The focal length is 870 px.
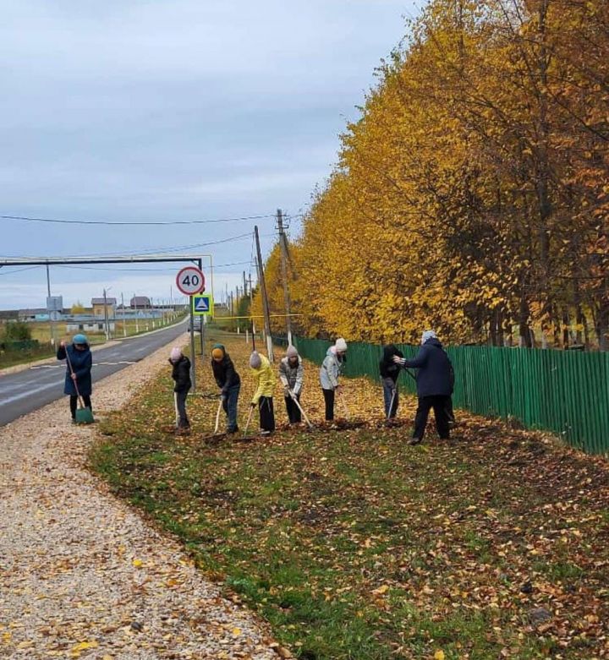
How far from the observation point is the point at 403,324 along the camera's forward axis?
19156 mm

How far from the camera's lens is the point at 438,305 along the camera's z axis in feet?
57.5

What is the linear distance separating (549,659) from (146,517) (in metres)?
4.56

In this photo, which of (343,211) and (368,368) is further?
(368,368)

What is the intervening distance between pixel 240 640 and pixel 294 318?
48428mm

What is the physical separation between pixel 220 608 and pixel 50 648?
123cm

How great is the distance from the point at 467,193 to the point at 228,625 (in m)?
13.2

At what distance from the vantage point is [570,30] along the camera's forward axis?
40.2 ft

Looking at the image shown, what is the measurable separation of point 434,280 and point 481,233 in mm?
1306

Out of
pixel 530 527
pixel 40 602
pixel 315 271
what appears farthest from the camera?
pixel 315 271

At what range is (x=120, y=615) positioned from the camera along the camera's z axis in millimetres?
5715

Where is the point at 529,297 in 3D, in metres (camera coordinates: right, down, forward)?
(3.91, -0.56, 15.08)

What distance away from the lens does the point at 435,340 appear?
1345 cm

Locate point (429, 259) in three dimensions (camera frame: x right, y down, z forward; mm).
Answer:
(2549, -1434, 17781)

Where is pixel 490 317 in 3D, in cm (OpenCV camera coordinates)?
(419, -29, 1962)

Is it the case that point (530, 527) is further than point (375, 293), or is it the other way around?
point (375, 293)

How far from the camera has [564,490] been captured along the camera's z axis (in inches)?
389

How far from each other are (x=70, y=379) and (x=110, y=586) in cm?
990

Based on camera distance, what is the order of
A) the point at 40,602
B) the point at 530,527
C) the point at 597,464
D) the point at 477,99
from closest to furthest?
the point at 40,602 < the point at 530,527 < the point at 597,464 < the point at 477,99

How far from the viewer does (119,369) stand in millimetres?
36750

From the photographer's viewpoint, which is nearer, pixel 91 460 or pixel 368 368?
pixel 91 460

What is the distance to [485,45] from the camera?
15.7 metres

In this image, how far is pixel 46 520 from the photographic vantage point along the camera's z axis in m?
8.46
